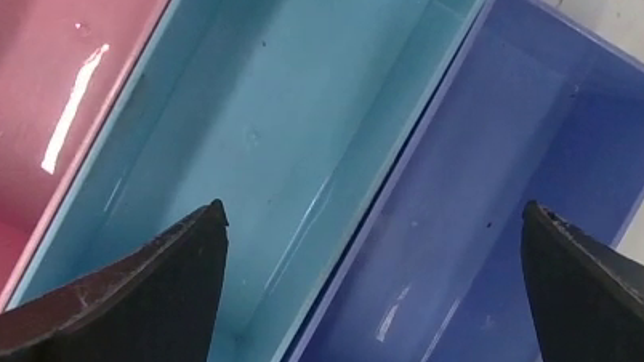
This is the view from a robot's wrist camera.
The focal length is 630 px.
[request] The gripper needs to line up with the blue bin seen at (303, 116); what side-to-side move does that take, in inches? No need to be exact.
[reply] 1 in to the left
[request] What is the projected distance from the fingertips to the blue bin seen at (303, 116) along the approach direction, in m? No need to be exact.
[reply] Roughly 0.08 m
